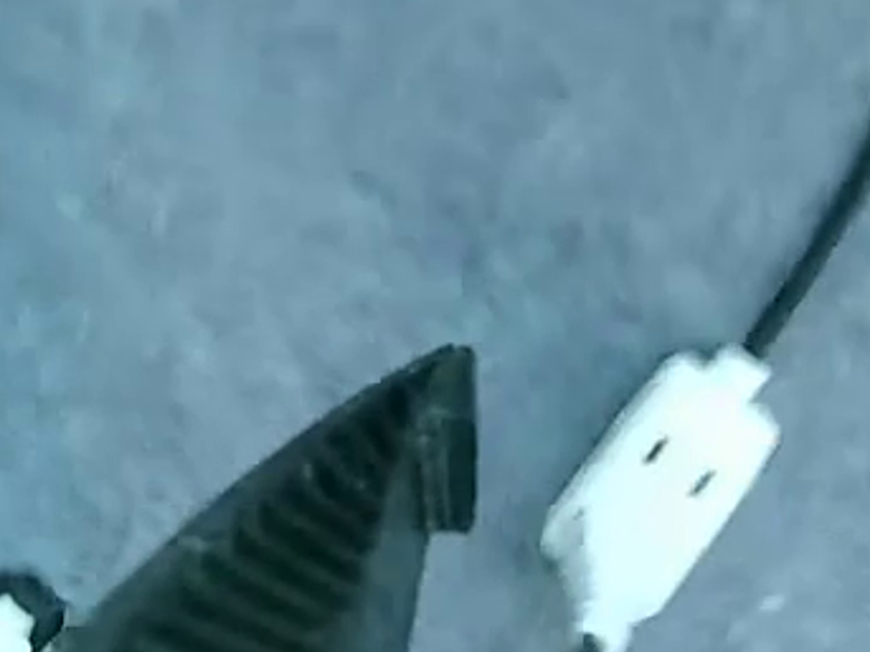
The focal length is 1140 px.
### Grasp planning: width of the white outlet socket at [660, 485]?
The white outlet socket at [660, 485]: about 3.0 cm.

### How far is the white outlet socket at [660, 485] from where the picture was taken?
The camera is 23.5 cm from the white outlet socket at [660, 485].

